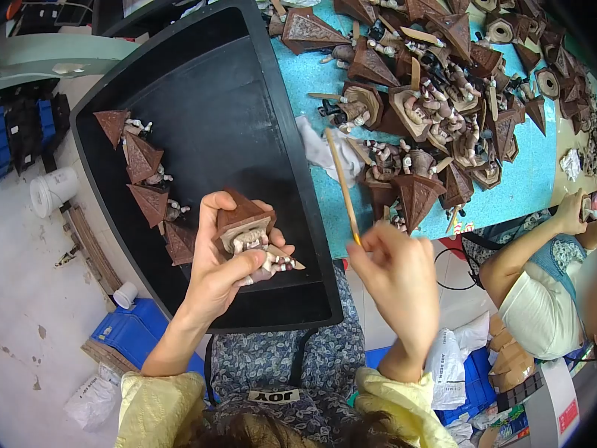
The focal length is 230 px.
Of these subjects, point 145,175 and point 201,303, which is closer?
point 201,303

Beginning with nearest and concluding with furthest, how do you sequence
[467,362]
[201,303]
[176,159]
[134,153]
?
[201,303] → [134,153] → [176,159] → [467,362]

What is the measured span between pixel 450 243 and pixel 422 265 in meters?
0.790

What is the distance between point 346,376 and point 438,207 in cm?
36.4

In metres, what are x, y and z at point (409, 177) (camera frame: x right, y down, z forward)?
(0.120, -0.050, 0.224)

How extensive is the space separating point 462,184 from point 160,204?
426 mm

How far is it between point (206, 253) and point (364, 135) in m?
0.246

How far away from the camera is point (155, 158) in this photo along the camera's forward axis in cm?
27.1

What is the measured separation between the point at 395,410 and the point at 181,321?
0.283 meters

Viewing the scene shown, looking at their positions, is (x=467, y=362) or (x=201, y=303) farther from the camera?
(x=467, y=362)

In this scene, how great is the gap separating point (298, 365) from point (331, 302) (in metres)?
0.179

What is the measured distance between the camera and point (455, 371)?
1135 millimetres

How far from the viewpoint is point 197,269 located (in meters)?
0.195

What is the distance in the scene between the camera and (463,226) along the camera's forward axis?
343mm

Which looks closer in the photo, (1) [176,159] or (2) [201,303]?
(2) [201,303]

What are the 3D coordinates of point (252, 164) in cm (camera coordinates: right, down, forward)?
(-6.2, -8.2, 30.7)

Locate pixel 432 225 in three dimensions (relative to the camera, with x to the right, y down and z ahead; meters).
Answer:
(0.230, 0.001, 0.348)

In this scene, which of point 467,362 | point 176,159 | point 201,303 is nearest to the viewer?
point 201,303

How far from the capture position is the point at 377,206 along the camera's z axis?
0.977 ft

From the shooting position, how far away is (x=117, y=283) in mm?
1361

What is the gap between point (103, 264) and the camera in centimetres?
123.5

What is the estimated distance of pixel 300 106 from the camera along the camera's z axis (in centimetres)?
27.8

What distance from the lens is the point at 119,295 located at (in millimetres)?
1239
